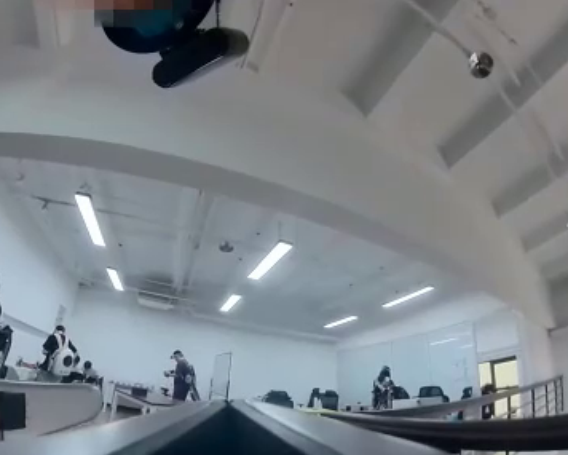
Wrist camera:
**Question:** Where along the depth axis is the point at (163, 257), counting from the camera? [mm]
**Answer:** I'd say 4381 mm.

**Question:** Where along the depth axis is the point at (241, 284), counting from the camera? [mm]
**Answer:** I'd say 5411 mm.

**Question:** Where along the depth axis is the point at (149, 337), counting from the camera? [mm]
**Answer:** I'd say 4405 mm.

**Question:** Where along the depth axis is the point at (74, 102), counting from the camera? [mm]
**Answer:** I'd say 1081 mm.

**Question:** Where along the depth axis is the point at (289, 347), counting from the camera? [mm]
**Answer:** I'd say 5677 mm.

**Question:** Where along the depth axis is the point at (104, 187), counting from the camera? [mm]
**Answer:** I'd say 2852 mm.

